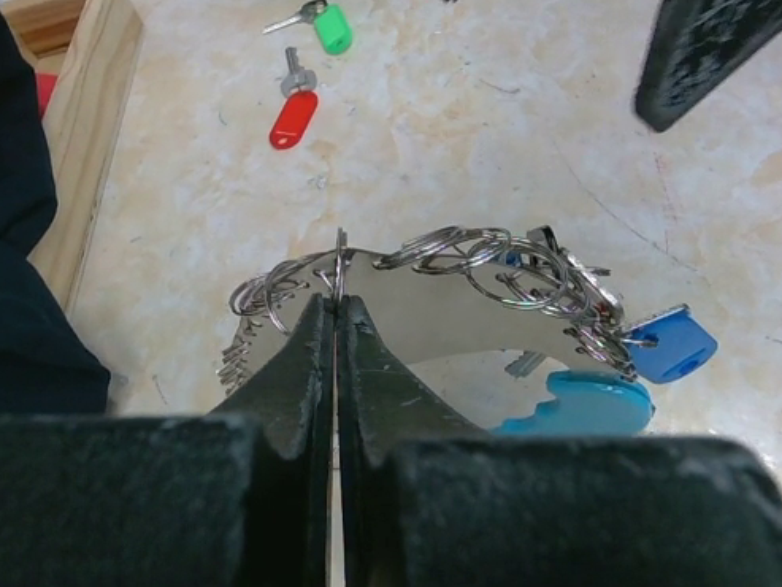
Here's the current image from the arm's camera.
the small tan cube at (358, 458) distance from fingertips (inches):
Not in view
pixel of the keys:
(292, 118)
